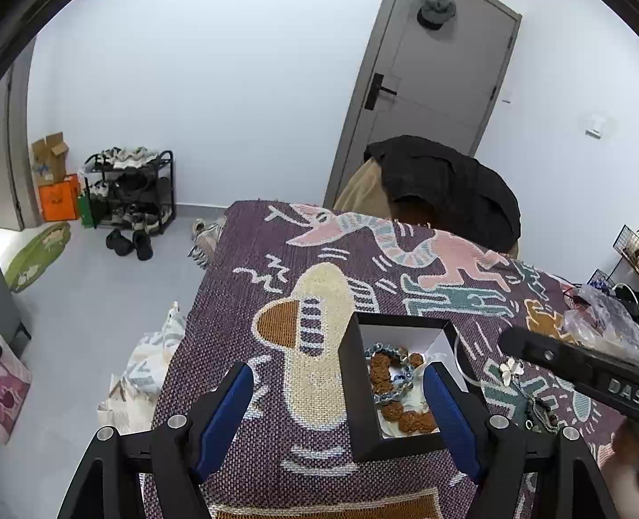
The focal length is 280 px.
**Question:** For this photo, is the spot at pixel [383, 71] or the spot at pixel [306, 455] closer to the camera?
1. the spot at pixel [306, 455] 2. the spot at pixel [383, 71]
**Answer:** 1. the spot at pixel [306, 455]

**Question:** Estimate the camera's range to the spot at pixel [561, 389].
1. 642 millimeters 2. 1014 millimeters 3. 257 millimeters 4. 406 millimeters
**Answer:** 3. 257 millimeters

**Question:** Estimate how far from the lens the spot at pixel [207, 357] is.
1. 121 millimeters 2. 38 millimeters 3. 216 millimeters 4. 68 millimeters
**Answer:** 3. 216 millimeters

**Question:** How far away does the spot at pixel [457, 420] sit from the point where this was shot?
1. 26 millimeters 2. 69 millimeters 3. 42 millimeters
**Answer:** 2. 69 millimeters

